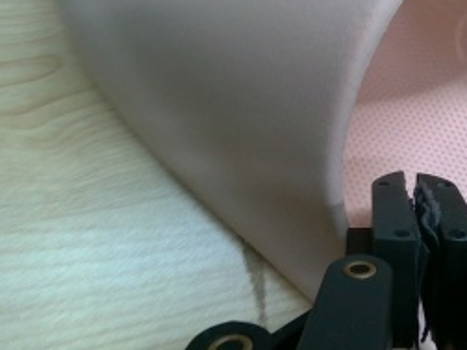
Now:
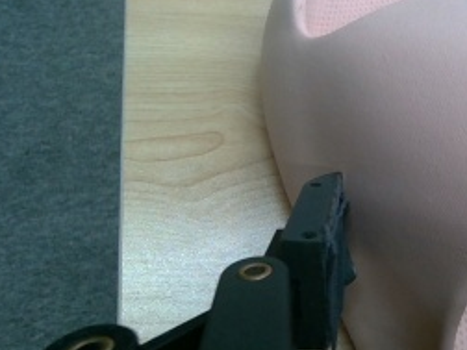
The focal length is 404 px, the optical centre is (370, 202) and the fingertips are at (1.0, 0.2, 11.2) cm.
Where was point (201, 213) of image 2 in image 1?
[40, 141]
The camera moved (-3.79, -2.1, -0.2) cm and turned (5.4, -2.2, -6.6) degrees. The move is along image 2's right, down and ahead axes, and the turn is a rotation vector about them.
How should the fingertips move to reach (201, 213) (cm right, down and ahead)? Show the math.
In image 1: (40, 141)
Lens distortion: small
With the camera's turn undone = (40, 141) rotated by (-5.4, 2.2, 6.6) degrees = (76, 146)
Disparity in x = 76 - 201 = -125 px
Pixels from centre = 76 - 370 = -294 px
Depth = (focal length * move right - pixels from centre * move ahead) / disparity = (404 * (-3.79) - (-294) * (-0.2)) / (-125) = (-1531.16 - 58.8) / (-125) = -1589.96 / (-125) = 12.7 cm
Right of the camera = (x - centre x) * depth / focal length = (201 - 370) * 12.7 / 404 = -5.3 cm
Down from the camera = (y - centre y) * depth / focal length = (213 - 202) * 12.7 / 404 = 0.3 cm
From the fingertips = (right, down, depth) - fingertips = (-5.3, 0.3, 12.7) - (1.0, 0.2, 11.2) = (-6.3, 0.1, 1.5) cm
Between the fingers? no
